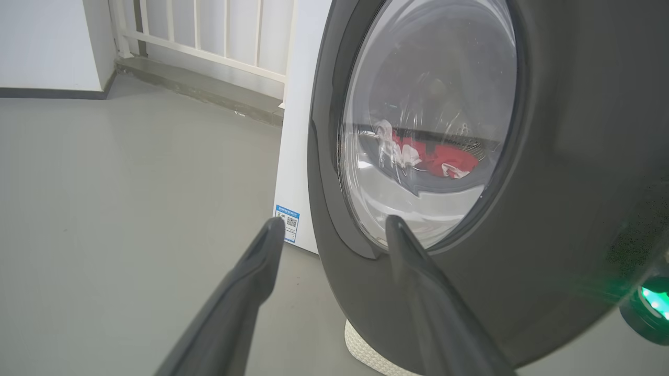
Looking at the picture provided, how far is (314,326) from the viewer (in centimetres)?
57.5

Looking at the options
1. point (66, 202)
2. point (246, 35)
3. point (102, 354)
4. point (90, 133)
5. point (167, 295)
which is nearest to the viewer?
point (102, 354)

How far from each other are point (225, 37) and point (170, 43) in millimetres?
390

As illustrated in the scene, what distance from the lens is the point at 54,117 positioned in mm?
1066

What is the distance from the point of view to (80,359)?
0.423 m

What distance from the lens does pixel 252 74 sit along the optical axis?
1431 mm

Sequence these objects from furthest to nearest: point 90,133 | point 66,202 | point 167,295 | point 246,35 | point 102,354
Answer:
point 246,35 > point 90,133 > point 66,202 > point 167,295 > point 102,354

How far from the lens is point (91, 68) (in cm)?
120.1

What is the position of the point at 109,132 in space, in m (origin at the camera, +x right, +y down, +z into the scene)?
(-0.977, -0.303, 1.059)

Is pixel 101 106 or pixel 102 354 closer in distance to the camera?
pixel 102 354

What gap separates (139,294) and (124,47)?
171.5 cm

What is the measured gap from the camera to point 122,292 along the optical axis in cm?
53.8

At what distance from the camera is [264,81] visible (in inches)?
56.41

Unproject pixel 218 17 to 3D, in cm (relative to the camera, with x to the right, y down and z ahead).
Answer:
(-60.5, -95.7, 127.1)

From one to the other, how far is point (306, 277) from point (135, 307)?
0.382m

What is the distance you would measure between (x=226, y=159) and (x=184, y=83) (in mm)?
709

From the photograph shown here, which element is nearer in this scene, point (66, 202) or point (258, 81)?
point (66, 202)

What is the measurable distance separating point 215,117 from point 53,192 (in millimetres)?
809

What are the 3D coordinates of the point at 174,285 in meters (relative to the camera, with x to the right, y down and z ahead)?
(-0.373, 0.195, 0.581)

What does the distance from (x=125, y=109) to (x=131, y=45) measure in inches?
23.37

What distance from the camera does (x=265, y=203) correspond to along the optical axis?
88.8 cm

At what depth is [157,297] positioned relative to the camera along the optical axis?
1.799ft
